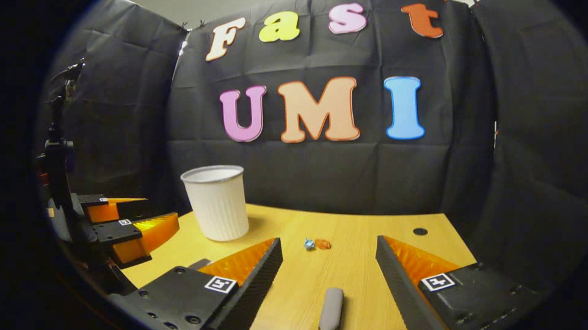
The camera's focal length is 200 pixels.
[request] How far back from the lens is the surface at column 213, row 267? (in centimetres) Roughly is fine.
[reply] Around 10 cm.
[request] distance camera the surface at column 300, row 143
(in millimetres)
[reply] It's 886 mm away.
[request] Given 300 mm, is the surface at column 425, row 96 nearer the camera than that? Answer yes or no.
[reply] no
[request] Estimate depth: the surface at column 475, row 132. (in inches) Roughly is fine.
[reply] That's 23 in.
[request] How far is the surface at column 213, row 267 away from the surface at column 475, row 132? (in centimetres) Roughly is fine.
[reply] Somewhere around 101 cm.
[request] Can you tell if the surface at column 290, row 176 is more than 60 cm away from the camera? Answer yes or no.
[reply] yes
